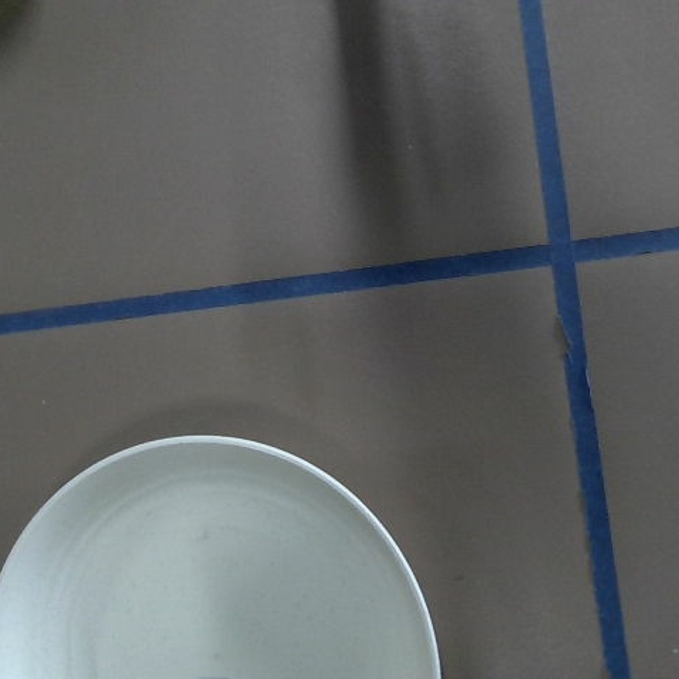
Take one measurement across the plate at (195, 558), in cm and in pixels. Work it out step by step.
Physical span ≈ 17.7 cm
Opposite edges: (9, 557), (402, 557)
Span in the image = 402 - 9 = 393 px
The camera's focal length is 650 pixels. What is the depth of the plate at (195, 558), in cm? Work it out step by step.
Distance = focal length · physical span / span in the image = 650 · 17.7 / 393 = 29.3 cm
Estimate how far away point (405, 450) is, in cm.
30.1
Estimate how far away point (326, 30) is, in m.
0.316
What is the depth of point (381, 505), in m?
0.303
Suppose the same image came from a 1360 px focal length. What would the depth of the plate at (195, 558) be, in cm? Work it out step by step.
Distance = focal length · physical span / span in the image = 1360 · 17.7 / 393 = 61.3 cm
